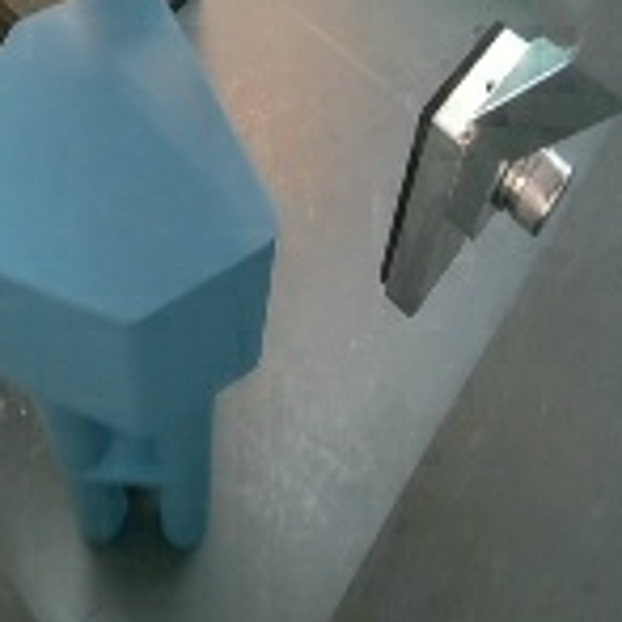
What is the distance between the camera and the spot at pixel x=192, y=302?
11.9 centimeters
How much distance separates the camera from the spot at pixel x=594, y=433?
22.9 centimeters
i need the depth for the spot at pixel x=78, y=509
21.8 centimeters
